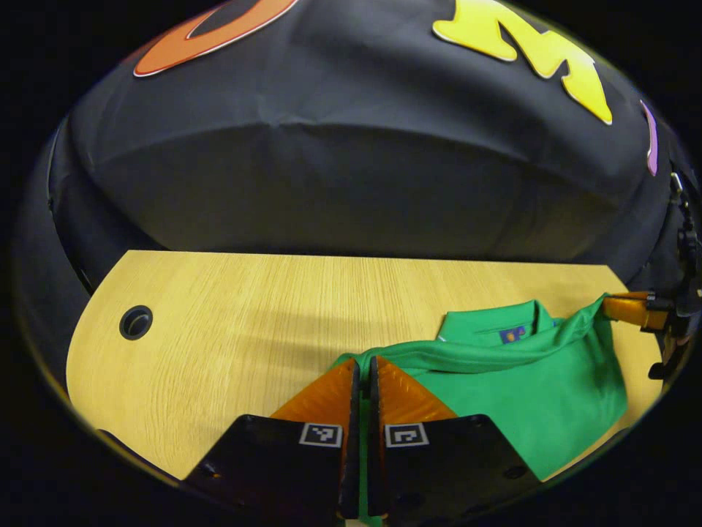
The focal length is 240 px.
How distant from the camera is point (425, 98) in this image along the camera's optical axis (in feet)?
0.524

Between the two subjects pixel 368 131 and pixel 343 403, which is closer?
pixel 343 403

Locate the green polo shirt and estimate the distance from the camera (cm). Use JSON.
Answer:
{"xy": [526, 388], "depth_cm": 13.6}

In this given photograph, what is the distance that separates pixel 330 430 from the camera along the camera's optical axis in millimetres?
63

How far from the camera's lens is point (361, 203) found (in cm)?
24.1

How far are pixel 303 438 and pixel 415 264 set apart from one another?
0.250 m

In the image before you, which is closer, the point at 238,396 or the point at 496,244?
the point at 238,396

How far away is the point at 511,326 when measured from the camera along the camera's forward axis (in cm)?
20.2

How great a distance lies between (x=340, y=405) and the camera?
8.8cm

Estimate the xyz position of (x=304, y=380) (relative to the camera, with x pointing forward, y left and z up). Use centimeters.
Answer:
(15.1, 3.6, -9.8)

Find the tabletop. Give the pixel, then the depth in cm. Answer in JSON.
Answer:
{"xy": [234, 322], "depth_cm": 18.7}

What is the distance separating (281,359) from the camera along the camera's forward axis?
0.165 m

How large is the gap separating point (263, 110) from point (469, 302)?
309mm

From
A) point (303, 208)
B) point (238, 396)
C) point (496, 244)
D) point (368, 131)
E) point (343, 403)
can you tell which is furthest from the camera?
point (496, 244)

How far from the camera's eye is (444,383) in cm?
15.3

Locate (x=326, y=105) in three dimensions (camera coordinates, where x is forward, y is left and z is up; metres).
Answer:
(0.167, 0.026, 0.164)

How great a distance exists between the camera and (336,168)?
213mm

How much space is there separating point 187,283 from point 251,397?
0.163 metres

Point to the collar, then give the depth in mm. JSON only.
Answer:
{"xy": [497, 329], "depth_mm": 199}
